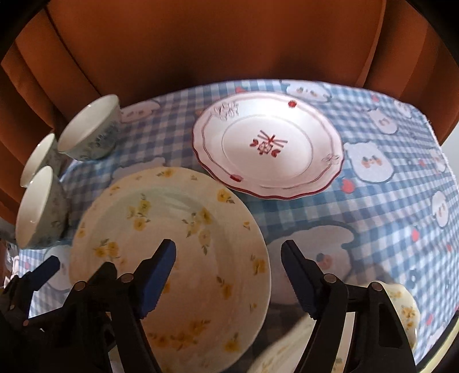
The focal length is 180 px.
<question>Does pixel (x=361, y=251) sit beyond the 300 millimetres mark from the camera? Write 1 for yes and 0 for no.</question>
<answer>0</answer>
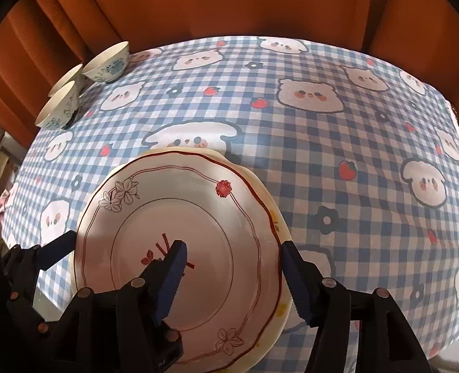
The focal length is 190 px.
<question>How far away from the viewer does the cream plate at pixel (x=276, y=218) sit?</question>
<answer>121 millimetres</answer>
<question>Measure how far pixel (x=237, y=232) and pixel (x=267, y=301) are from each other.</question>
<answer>51 millimetres</answer>
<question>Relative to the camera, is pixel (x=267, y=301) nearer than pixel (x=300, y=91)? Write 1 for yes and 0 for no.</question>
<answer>1</answer>
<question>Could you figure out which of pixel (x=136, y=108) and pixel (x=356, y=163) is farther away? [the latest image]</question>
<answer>pixel (x=136, y=108)</answer>
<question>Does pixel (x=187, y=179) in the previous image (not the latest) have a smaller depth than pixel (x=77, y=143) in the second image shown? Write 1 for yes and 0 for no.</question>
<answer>1</answer>
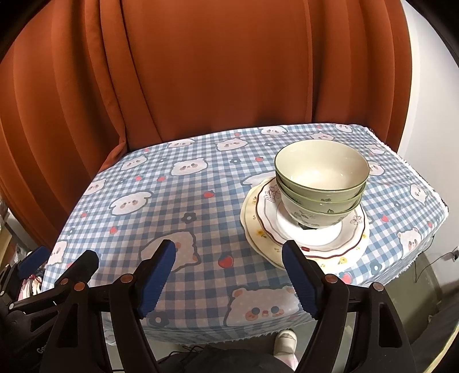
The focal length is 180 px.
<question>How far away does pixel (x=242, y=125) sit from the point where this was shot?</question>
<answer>625 millimetres</answer>
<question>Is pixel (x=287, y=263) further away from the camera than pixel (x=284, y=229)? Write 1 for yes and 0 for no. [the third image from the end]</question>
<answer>0</answer>
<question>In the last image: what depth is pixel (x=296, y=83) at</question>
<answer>507 millimetres</answer>
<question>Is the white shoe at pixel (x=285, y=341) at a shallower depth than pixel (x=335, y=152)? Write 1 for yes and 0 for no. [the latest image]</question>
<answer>0</answer>
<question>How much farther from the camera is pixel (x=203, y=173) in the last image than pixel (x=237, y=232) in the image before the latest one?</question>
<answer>298 millimetres</answer>
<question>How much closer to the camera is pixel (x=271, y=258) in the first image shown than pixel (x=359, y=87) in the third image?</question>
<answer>350 millimetres</answer>
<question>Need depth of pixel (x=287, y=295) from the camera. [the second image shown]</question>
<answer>101 millimetres</answer>
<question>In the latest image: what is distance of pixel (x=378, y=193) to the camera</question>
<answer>314 millimetres</answer>
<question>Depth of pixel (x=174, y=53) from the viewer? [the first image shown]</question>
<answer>222 millimetres</answer>
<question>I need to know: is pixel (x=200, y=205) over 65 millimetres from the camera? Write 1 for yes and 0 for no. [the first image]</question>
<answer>1</answer>
